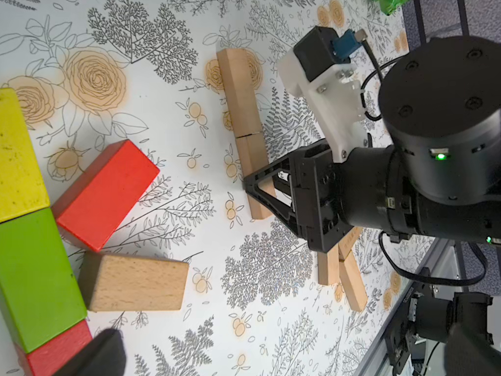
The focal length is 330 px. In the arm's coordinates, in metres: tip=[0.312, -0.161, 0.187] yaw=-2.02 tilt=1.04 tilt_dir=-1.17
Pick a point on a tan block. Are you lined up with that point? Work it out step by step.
Tan block: at (122, 282)
Where the gripper would land if lowered straight down: (94, 294)
Error right in the image ≈ 0.016 m
Error up in the image ≈ 0.004 m
Image right, in the arm's axes = (cos(yaw), sin(yaw)) = (cos(-2.02), sin(-2.02)) = (-0.434, -0.901)
Image up, in the arm's axes = (-sin(yaw), cos(yaw)) = (0.901, -0.434)
Move = error right * image right + error up * image up = 0.016 * (-0.434, -0.901) + 0.004 * (0.901, -0.434) = (-0.003, -0.016) m
New position = tip + move = (0.312, -0.161) + (-0.003, -0.016) = (0.309, -0.177) m
Length of the move = sqrt((-0.003)^2 + (-0.016)^2) = 0.016 m
Lined up (within 0.02 m)? 0.016 < 0.02, so yes
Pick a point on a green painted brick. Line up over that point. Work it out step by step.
Green painted brick: at (21, 250)
Where the gripper would land if lowered straight down: (94, 294)
Error right in the image ≈ -0.037 m
Error up in the image ≈ 0.023 m
Image right, in the arm's axes = (cos(yaw), sin(yaw)) = (cos(-2.02), sin(-2.02)) = (-0.434, -0.901)
Image up, in the arm's axes = (-sin(yaw), cos(yaw)) = (0.901, -0.434)
Move = error right * image right + error up * image up = -0.037 * (-0.434, -0.901) + 0.023 * (0.901, -0.434) = (0.037, 0.023) m
New position = tip + move = (0.312, -0.161) + (0.037, 0.023) = (0.349, -0.138) m
Length of the move = sqrt(0.037^2 + 0.023^2) = 0.044 m
Lined up to begin with (within 0.02 m)? 0.044 >= 0.02, so no
